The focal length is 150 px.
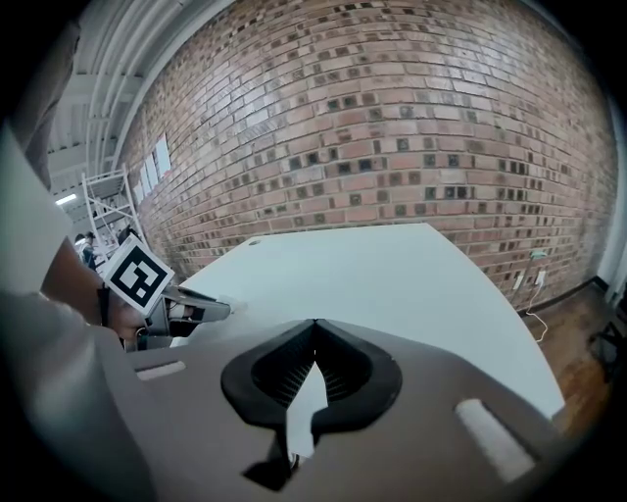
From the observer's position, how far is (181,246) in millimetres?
1046

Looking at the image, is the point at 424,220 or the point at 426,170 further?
the point at 424,220

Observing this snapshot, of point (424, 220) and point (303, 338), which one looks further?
point (424, 220)

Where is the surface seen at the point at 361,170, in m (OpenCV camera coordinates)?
(0.167, -0.282, 0.490)

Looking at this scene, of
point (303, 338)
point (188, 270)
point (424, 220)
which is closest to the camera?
point (303, 338)

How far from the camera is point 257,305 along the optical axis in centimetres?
26.1

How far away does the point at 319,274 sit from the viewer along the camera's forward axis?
12.75 inches

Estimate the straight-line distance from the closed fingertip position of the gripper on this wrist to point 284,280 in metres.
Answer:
0.23

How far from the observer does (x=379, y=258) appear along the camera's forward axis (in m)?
0.33

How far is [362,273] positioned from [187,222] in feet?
4.01

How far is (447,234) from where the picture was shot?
0.48 m

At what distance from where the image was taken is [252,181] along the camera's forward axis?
0.62m

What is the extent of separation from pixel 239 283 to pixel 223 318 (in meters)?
0.13

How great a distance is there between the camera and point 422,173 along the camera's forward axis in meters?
0.43

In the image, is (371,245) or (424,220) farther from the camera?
(424,220)

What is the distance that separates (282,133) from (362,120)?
311mm

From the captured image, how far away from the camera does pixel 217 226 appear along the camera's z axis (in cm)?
80.9

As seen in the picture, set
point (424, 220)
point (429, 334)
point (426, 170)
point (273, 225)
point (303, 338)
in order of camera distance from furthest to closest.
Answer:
point (273, 225), point (424, 220), point (426, 170), point (429, 334), point (303, 338)

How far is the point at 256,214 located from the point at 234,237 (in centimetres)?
23.6

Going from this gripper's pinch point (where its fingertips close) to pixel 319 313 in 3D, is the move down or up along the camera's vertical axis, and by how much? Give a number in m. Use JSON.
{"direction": "down", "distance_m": 0.050}

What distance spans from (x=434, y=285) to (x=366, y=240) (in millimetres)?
250

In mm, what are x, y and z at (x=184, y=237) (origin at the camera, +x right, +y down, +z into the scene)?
(-1068, -79, 975)

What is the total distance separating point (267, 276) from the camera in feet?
1.16

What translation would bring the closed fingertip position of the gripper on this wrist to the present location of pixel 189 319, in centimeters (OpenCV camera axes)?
(-17.2, 4.9, 5.4)

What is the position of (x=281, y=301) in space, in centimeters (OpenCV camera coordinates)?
(-6.2, 10.0, 26.1)

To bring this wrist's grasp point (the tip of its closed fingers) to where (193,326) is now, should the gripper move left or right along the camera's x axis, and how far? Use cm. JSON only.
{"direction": "left", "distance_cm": 18.8}

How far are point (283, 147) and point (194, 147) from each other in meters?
0.61
